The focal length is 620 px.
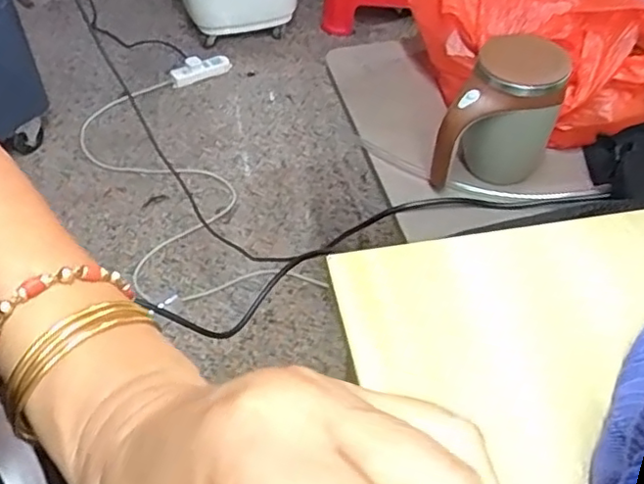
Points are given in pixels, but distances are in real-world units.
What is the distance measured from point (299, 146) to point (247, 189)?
190 mm

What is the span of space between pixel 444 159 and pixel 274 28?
128.2cm

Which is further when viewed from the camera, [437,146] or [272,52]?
[272,52]

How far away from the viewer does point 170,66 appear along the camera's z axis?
1.705 metres

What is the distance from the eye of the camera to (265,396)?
151mm

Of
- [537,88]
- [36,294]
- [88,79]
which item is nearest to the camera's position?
[36,294]

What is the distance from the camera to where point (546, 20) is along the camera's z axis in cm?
69.7

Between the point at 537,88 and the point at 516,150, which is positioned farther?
the point at 516,150

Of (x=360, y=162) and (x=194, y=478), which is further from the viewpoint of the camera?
(x=360, y=162)

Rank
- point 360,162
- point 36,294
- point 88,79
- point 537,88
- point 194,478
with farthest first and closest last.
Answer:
1. point 88,79
2. point 360,162
3. point 537,88
4. point 36,294
5. point 194,478

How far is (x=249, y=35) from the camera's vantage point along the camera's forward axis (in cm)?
178.5

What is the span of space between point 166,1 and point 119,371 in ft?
6.511

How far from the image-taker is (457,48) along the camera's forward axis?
2.377ft

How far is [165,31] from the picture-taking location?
1.847m

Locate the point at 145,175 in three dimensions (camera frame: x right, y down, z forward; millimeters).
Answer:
(-410, -153, 1451)

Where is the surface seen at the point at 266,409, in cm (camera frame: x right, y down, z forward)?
(-1.3, 4.0, 14.8)

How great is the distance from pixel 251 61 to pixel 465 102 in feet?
4.422

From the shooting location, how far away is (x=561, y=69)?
1.896 feet

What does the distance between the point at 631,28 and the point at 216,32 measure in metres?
1.335

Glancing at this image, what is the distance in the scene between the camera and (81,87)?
173.1cm

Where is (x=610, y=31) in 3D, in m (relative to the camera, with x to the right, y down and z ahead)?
(0.308, -0.224, 0.668)

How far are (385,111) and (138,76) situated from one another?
3.873 ft

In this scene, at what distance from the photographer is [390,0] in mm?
1744
